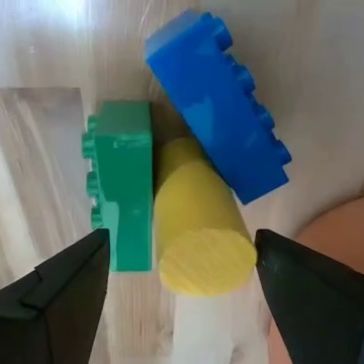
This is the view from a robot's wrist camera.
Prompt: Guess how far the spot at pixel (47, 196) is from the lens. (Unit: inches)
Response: Looks like 5.8 in.

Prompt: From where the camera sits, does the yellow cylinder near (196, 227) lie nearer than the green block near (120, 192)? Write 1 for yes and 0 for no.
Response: 1

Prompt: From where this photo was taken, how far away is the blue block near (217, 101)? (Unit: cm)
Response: Depth: 9.7 cm.

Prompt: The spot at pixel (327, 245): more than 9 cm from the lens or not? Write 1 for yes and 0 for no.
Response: 1

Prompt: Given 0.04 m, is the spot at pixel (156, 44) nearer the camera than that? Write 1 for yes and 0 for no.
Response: 0

